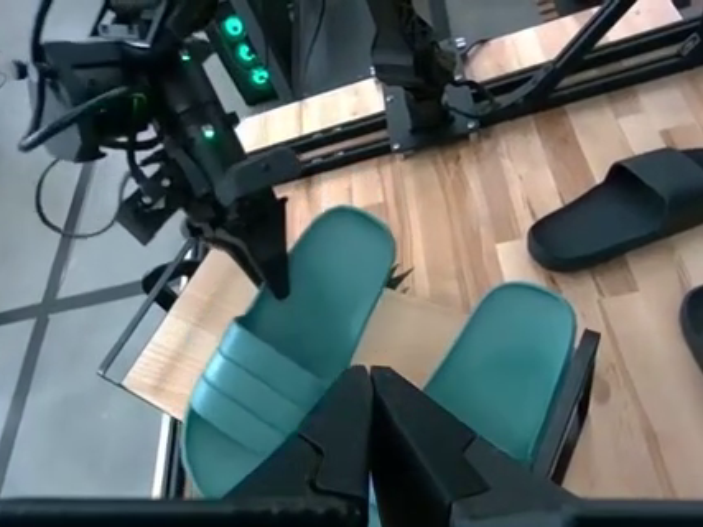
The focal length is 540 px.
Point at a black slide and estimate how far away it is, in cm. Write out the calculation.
Location: (670, 188)
Endpoints: (622, 162), (653, 242)
Size in the image = √((653 − 622)² + (242 − 162)²) = 86 px
Real size ≈ 9.4 cm
Depth = focal length × real size ÷ size in the image = 540 × 9.4 ÷ 86 = 59.0 cm
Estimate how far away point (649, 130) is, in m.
0.67
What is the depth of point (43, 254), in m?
2.41
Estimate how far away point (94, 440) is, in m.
1.78
